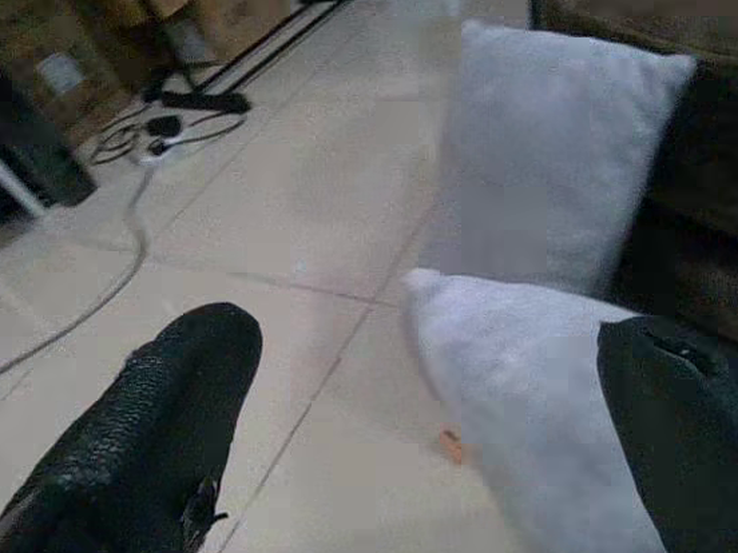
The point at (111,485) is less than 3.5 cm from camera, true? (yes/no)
No.
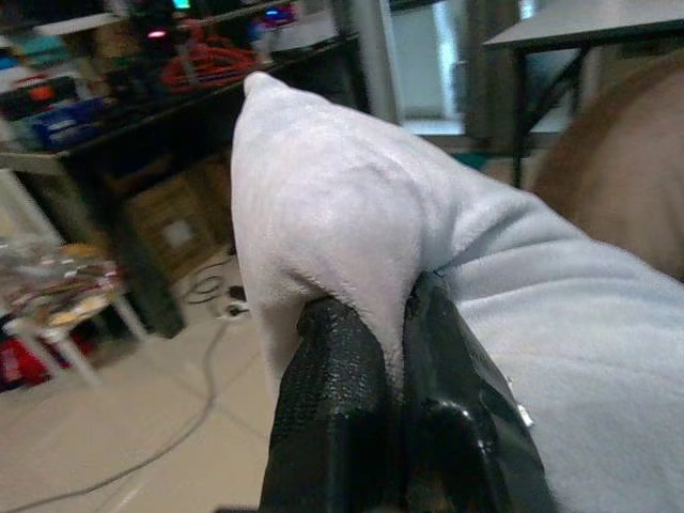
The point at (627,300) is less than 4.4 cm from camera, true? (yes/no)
No.
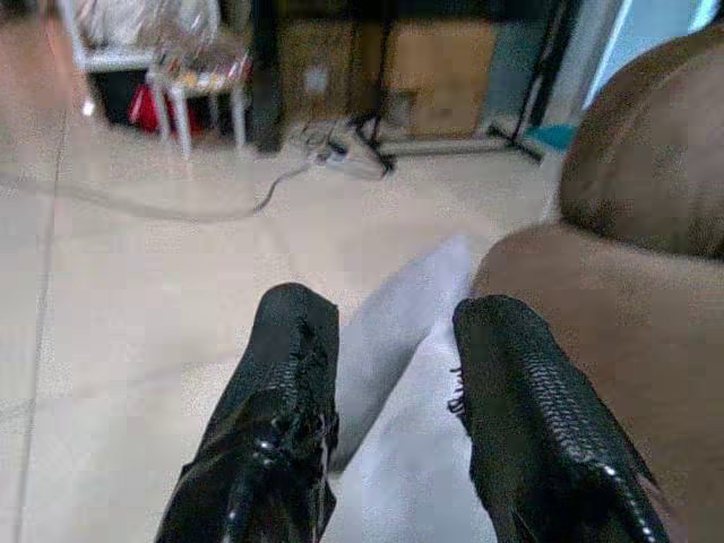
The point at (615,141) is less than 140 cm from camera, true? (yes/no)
Yes.
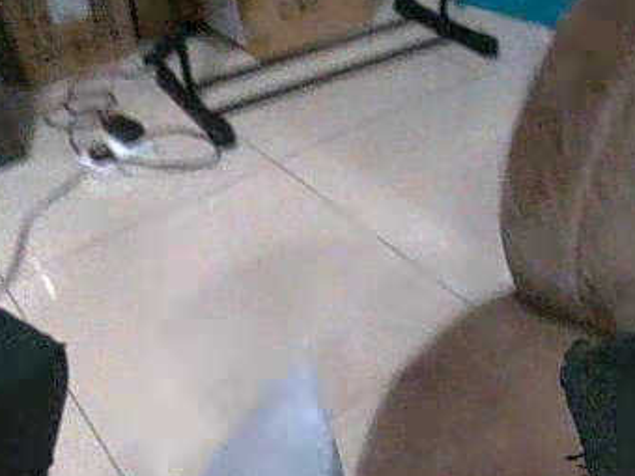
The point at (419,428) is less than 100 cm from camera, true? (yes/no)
Yes.
